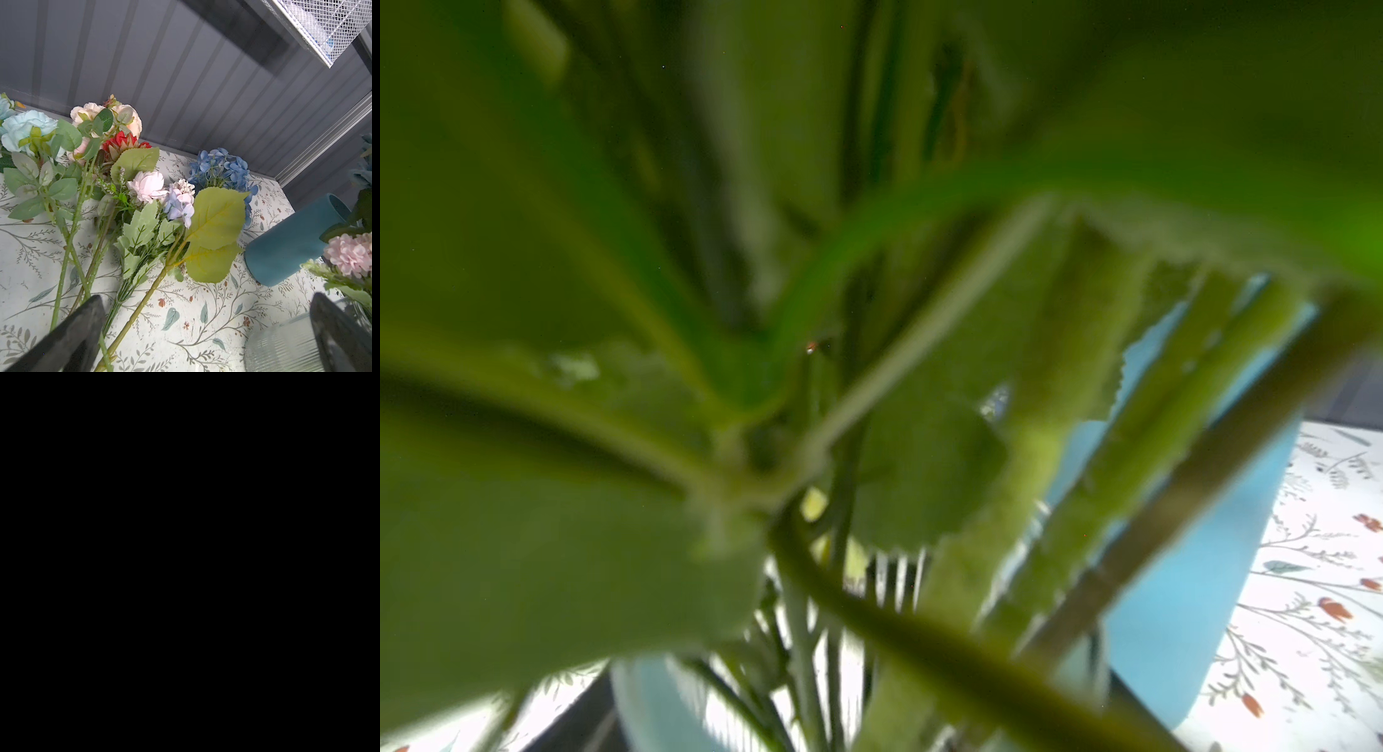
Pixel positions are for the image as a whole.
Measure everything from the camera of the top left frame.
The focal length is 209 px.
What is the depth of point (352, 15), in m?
0.335
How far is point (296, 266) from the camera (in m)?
0.400
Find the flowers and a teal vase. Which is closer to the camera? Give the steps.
Flowers: pixel (147, 187), depth ~ 29.3 cm
Teal vase: pixel (291, 237), depth ~ 38.7 cm
Compare the depths: 29.3 < 38.7
Answer: flowers
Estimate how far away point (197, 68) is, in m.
0.450
